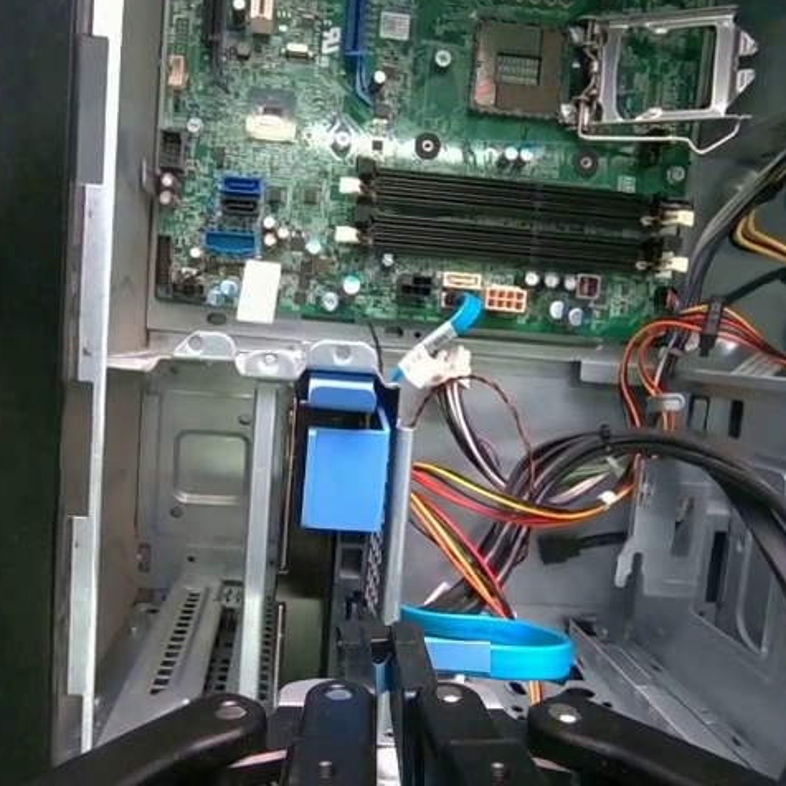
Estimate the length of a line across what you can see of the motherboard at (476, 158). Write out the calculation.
Actual span ≈ 24.2 cm
Edge pixels: (157, 144), (687, 168)
Span in the image = sqrt((687 - 157)^2 + (168 - 144)^2) = 531 px
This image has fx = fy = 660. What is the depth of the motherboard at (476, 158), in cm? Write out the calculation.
Distance from the camera = focal length * actual span / span in the image = 660 * 24.2 / 531 = 30.1 cm
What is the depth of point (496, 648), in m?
0.195
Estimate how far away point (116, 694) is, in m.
0.213
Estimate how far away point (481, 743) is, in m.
0.094
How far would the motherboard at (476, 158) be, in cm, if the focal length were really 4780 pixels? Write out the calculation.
Distance from the camera = focal length * actual span / span in the image = 4780 * 24.2 / 531 = 217.8 cm
